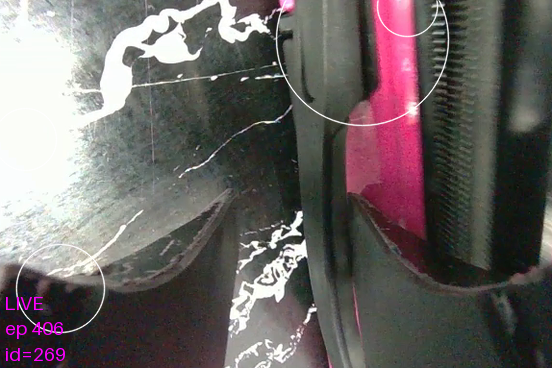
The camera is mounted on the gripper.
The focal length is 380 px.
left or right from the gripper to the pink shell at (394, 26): right
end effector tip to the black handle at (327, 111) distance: 4.4cm
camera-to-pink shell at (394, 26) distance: 10.9cm
